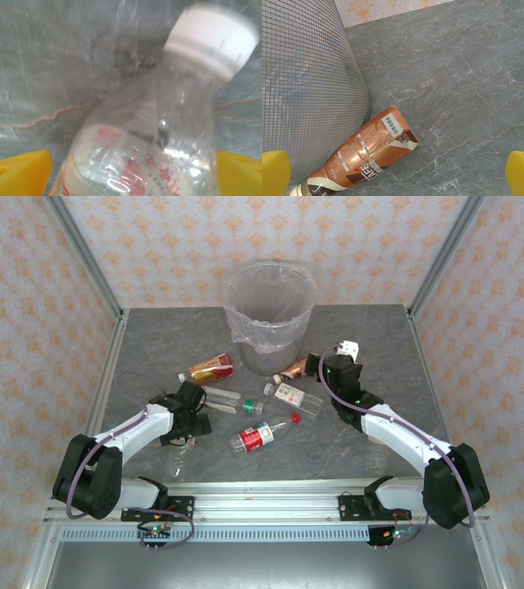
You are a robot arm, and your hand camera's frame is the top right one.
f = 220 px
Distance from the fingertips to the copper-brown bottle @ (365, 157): 16 centimetres.
